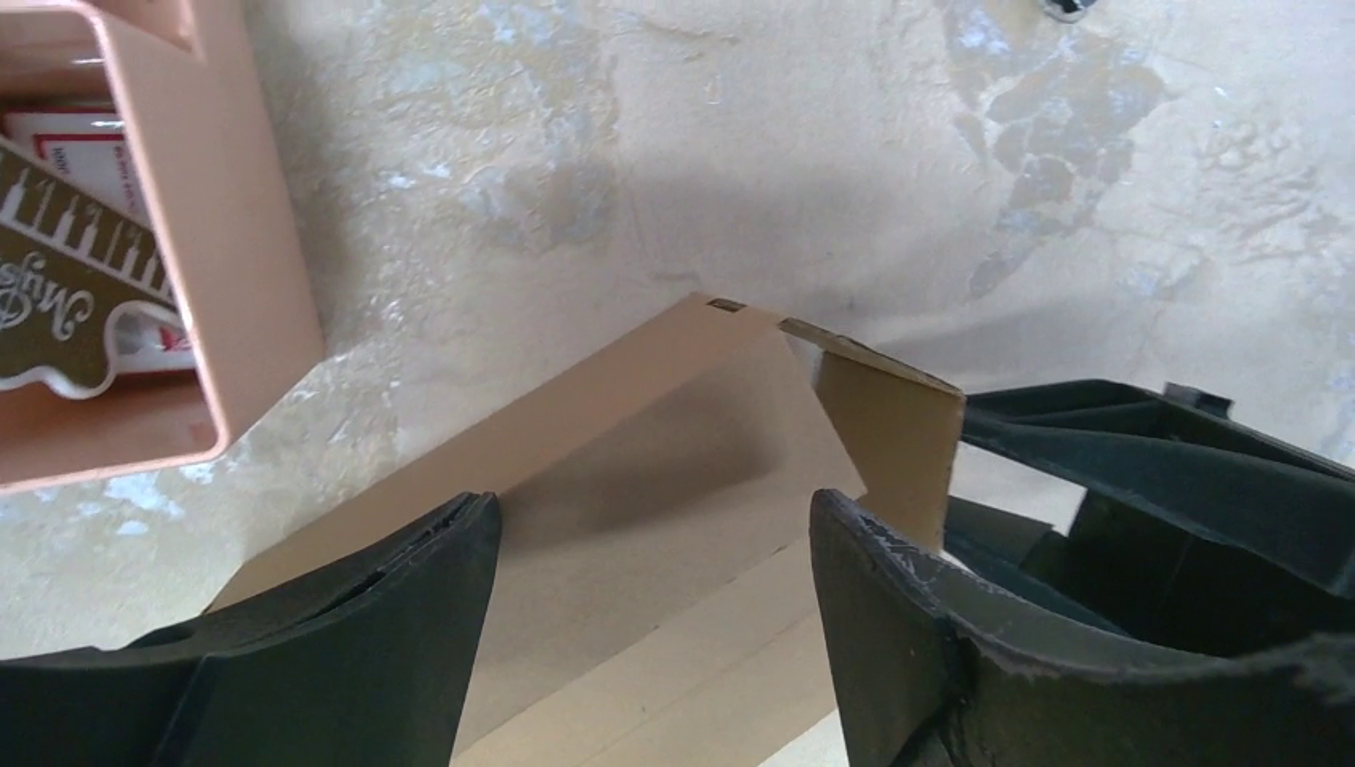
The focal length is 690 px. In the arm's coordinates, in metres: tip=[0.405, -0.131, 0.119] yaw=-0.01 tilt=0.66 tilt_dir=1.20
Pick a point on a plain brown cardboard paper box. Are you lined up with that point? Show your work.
Plain brown cardboard paper box: pixel (655, 462)
Going straight down, the gripper lands at: (641, 488)
Gap right in the image ≈ 0.004 m
Gap up in the image ≈ 0.006 m
Image right, in the arm's axes = (cos(yaw), sin(yaw)) = (cos(-0.01), sin(-0.01)) = (1.000, -0.010)
Image up, in the arm's axes = (-sin(yaw), cos(yaw)) = (0.010, 1.000)
Move = gap right × image right + gap up × image up = 0.004 × (1.000, -0.010) + 0.006 × (0.010, 1.000) = (0.004, 0.006) m
New position = tip + move = (0.405, -0.131) + (0.004, 0.006) = (0.409, -0.125) m
Length of the move = √(0.004² + 0.006²) = 0.007 m
Lined up (within 0.02 m)? 0.007 < 0.02, so yes
